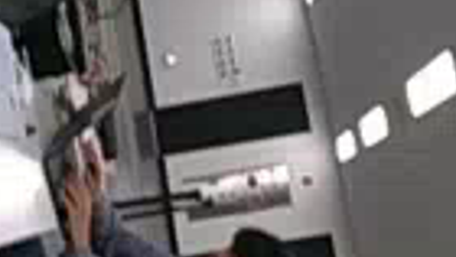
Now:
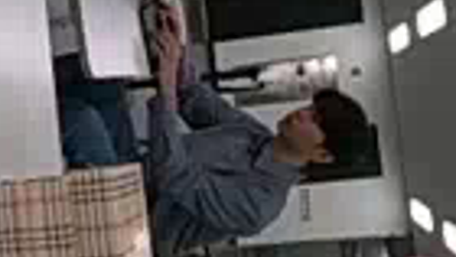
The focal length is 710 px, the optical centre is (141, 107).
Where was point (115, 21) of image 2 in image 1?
[6, 181]
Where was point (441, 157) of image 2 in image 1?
out of view
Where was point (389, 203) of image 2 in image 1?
out of view
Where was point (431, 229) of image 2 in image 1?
out of view
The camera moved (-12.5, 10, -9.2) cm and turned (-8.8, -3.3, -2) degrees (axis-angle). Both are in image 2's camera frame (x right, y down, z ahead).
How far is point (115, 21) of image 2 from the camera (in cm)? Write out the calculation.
Same point in image 1: (6, 181)
Lens distortion: small
With the camera's turn undone = (6, 181) rotated by (8.8, 3.3, 2) degrees = (48, 67)
Shift in x = 48 − 115 = -67 px
Pixels from centre = 48 − 141 = -93 px
Depth = (focal length × move right − pixels from centre × move ahead) ÷ shift = (710 × (-12.5) − (-93) × (-9.2)) ÷ (-67) = (-8875 − 855.6) ÷ (-67) = -9730.6 ÷ (-67) = 145.2 cm
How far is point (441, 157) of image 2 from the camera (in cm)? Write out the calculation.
Same point in image 1: out of view, so can't triangulate
Depth ≈ 764.4 cm
